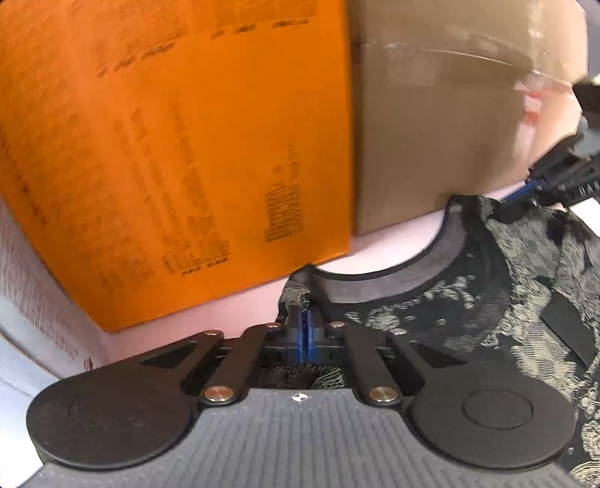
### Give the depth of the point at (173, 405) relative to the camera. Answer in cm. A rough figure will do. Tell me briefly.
From where the picture was taken, the point at (173, 405) is about 6cm away.

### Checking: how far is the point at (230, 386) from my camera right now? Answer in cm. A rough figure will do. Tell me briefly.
In camera coordinates, the point at (230, 386) has a depth of 7cm.

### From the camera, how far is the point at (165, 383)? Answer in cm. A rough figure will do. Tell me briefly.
The depth of the point at (165, 383) is 6cm.

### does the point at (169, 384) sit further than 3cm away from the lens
Yes.

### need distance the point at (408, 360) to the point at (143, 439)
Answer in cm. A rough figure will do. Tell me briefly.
From the point at (408, 360) to the point at (143, 439) it is 8cm.

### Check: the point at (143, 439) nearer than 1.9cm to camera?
No.

